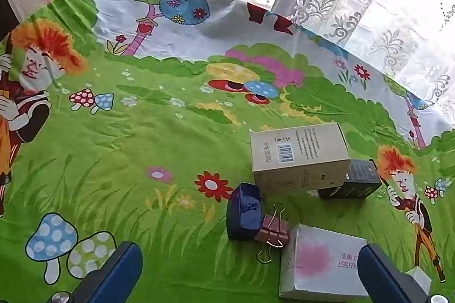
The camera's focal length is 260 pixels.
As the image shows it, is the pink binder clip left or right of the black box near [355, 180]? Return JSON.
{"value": "left"}
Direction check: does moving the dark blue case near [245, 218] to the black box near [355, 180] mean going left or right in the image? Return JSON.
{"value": "right"}
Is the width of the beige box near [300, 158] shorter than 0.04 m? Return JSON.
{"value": false}
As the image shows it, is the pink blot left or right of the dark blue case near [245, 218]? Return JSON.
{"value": "right"}
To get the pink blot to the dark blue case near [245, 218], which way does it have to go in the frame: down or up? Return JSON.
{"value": "up"}
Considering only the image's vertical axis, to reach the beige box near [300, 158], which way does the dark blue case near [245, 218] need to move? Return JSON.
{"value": "up"}
